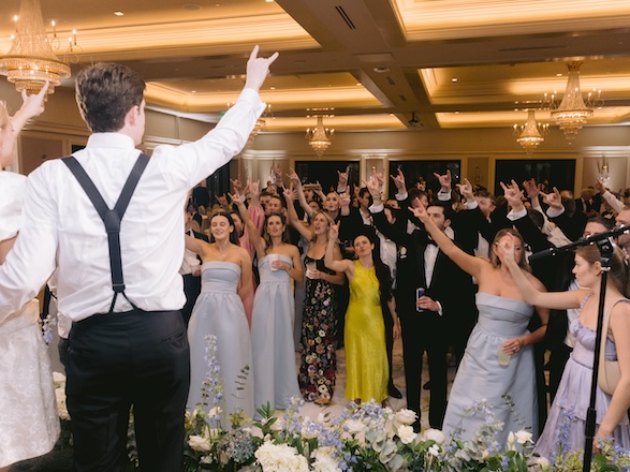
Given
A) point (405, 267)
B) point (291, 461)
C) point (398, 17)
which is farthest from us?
point (398, 17)

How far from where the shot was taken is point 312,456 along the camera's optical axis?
5.96ft

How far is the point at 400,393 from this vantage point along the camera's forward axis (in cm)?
464

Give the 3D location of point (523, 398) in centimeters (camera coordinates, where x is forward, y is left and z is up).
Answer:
(316, -120, -94)

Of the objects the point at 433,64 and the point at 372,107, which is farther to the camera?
the point at 372,107

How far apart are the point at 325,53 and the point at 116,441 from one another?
20.8ft

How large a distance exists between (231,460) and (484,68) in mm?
8945

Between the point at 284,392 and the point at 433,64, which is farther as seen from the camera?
the point at 433,64

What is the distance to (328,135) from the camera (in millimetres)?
15976

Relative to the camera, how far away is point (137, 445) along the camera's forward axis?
1.56m

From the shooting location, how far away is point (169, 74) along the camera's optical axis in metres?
8.51

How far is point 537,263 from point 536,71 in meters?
7.21

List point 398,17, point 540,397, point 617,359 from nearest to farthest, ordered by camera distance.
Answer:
1. point 617,359
2. point 540,397
3. point 398,17

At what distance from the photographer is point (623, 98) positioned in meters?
10.3

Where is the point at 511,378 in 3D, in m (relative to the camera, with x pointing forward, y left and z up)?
(3.11, -1.11, -0.81)

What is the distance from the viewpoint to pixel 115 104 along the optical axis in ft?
4.57

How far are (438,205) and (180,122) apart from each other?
35.8 ft

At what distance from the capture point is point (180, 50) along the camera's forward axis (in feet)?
24.3

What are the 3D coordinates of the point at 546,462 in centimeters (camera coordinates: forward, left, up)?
(172, -73, -71)

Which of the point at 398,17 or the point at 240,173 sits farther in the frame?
the point at 240,173

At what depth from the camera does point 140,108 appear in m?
1.45

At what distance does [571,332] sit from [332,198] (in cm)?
365

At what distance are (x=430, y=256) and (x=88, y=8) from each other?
17.7 feet
